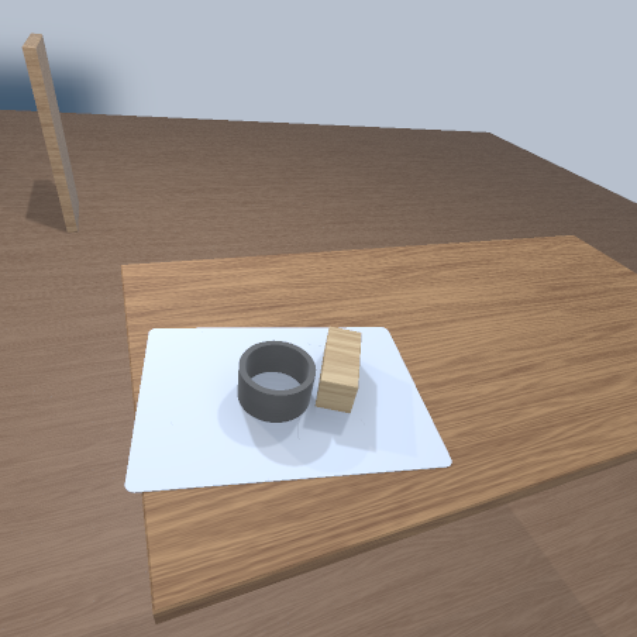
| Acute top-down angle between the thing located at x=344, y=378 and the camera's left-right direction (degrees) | 83 |
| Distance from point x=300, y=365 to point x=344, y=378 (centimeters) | 6.2 |
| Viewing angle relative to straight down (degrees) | 53 |
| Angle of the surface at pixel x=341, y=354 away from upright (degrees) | 90 |
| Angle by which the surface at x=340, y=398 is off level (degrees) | 90 |
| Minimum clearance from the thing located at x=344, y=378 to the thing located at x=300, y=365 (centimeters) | 0.7 |
